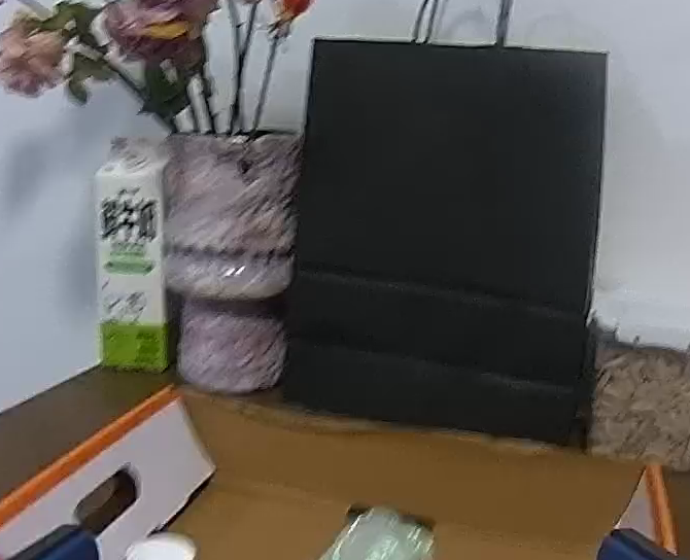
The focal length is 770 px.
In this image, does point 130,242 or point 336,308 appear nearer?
point 336,308

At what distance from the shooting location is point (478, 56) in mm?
585

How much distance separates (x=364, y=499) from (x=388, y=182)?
262 mm

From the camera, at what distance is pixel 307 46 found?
29.03 inches

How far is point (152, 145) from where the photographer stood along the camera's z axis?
75.1 cm

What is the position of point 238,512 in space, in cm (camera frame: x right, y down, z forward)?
(-7.3, 15.7, 50.2)

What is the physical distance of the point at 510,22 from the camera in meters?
0.667

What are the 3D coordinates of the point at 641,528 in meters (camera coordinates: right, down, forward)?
(0.169, 0.139, 0.397)

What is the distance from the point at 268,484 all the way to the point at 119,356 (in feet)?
1.033

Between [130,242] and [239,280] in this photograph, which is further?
[130,242]

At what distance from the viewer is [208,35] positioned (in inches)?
27.05

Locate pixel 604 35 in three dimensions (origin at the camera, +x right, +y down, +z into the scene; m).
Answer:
(0.230, -0.223, 0.638)

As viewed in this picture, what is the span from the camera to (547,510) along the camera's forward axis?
466 mm

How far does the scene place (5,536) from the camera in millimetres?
345

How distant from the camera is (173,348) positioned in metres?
0.778

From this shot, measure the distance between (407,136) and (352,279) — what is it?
0.424 ft

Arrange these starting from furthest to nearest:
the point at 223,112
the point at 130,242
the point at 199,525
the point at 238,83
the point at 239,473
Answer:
the point at 130,242 > the point at 223,112 > the point at 238,83 > the point at 239,473 > the point at 199,525

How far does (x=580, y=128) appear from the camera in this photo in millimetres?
552

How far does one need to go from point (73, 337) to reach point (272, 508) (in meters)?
0.521

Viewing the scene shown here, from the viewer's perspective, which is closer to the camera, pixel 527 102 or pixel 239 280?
pixel 527 102

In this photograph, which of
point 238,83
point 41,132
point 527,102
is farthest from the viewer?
point 41,132

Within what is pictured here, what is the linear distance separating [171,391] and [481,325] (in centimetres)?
25.2

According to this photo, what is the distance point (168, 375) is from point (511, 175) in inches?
15.52
